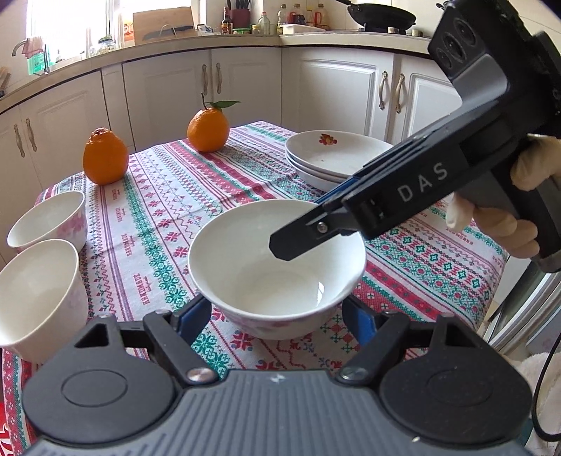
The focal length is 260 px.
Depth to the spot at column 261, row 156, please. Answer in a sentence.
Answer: In camera coordinates, the spot at column 261, row 156 has a depth of 420 mm.
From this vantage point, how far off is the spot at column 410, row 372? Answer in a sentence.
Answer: The spot at column 410, row 372 is at a depth of 54 mm.
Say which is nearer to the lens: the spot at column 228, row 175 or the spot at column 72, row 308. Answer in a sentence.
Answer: Between the spot at column 72, row 308 and the spot at column 228, row 175, the nearer to the camera turns out to be the spot at column 72, row 308.
